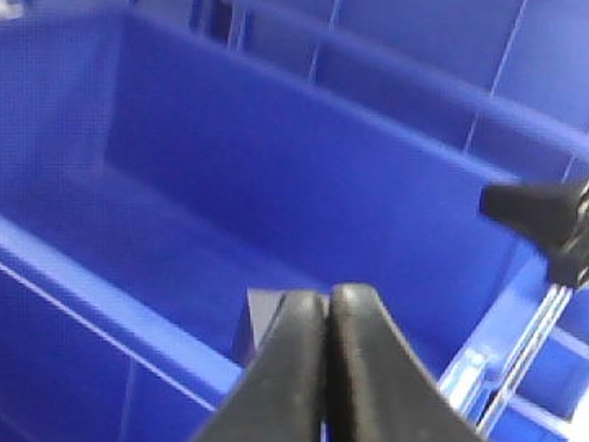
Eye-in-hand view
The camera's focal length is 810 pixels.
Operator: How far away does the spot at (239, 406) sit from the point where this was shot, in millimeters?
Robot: 88 mm.
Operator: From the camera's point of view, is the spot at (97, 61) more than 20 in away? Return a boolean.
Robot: True
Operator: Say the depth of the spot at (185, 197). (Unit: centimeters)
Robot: 79.1 cm.
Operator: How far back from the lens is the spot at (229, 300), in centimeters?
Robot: 67.7 cm.
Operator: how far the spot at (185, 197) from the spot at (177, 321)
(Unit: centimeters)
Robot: 17.7 cm.
